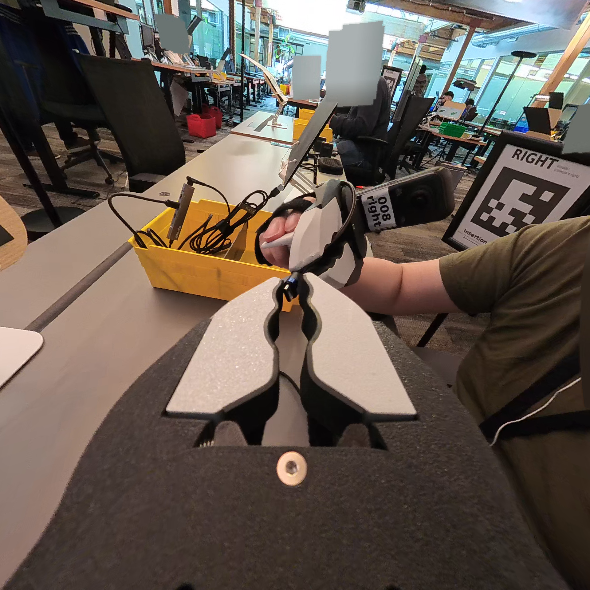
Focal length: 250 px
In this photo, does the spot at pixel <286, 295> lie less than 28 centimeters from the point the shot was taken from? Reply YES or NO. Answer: YES
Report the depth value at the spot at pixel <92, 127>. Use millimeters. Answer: I'd say 2154 millimeters.
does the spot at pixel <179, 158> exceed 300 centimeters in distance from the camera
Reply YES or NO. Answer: NO
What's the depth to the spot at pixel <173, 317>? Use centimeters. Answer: Roughly 42.1 centimeters from the viewpoint.
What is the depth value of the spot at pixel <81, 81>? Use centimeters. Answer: 214.5 centimeters, roughly.
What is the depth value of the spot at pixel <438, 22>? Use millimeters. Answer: Roughly 4982 millimeters from the viewpoint.
